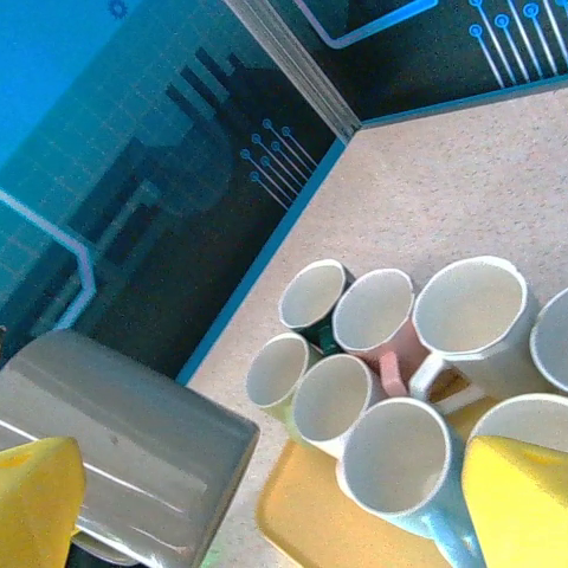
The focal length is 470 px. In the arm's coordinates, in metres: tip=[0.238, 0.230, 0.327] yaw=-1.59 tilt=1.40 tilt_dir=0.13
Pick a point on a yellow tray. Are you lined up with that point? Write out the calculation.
Yellow tray: pixel (307, 517)
Spot straight below the gripper: below the picture
Offset right in the picture ≈ -0.221 m
Offset up in the picture ≈ 0.160 m
Picture right, in the arm's axes = (cos(yaw), sin(yaw)) = (cos(-1.59), sin(-1.59)) = (-0.019, -1.000)
Picture up, in the arm's axes = (-sin(yaw), cos(yaw)) = (1.000, -0.019)
Move = offset right * picture right + offset up * picture up = -0.221 * (-0.019, -1.000) + 0.160 * (1.000, -0.019) = (0.164, 0.218) m
Goal = tip + move = (0.238, 0.230) + (0.164, 0.218) = (0.402, 0.448) m
Distance to move = sqrt(0.164^2 + 0.218^2) = 0.273 m
Lined up (within 0.02 m)? 0.273 >= 0.02, so no
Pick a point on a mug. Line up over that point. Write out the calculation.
Mug: pixel (401, 462)
Spot straight below the gripper: below the picture
Offset right in the picture ≈ -0.089 m
Offset up in the picture ≈ 0.146 m
Picture right, in the arm's axes = (cos(yaw), sin(yaw)) = (cos(-1.59), sin(-1.59)) = (-0.019, -1.000)
Picture up, in the arm's axes = (-sin(yaw), cos(yaw)) = (1.000, -0.019)
Move = offset right * picture right + offset up * picture up = -0.089 * (-0.019, -1.000) + 0.146 * (1.000, -0.019) = (0.148, 0.086) m
Goal = tip + move = (0.238, 0.230) + (0.148, 0.086) = (0.386, 0.316) m
Distance to move = sqrt(0.148^2 + 0.086^2) = 0.171 m
Lined up to begin with (within 0.02 m)? 0.171 >= 0.02, so no
